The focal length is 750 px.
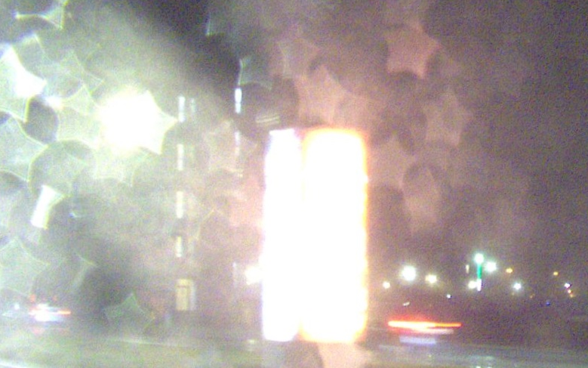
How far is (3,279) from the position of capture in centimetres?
7158

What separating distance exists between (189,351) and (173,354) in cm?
58

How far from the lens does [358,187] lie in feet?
40.5

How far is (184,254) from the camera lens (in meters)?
69.1

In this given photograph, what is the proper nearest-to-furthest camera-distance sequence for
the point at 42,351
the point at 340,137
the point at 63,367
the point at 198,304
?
the point at 340,137 → the point at 63,367 → the point at 42,351 → the point at 198,304

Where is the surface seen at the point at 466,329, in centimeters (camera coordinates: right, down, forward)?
(438, 356, 1849)

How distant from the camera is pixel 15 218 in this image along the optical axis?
232 feet

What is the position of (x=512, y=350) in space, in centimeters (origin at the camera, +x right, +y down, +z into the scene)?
(698, 513, 2300)

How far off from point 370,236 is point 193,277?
58.8 meters

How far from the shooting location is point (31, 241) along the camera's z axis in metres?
68.0

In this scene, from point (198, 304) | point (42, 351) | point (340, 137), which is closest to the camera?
point (340, 137)

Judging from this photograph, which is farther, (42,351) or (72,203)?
(72,203)

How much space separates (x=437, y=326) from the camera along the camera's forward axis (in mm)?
18138

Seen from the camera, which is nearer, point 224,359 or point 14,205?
point 224,359

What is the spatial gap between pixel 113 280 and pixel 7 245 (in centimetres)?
1319

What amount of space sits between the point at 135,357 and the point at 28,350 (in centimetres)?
333

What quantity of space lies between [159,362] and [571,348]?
54.3 ft

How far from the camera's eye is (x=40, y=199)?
67.4 m

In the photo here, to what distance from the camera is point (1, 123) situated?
245 ft

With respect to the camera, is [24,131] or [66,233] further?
[24,131]

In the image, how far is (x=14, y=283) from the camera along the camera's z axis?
69892 millimetres

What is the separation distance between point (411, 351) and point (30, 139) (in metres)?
57.5

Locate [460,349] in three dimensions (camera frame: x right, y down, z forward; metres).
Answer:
(4.14, 3.98, 18.13)
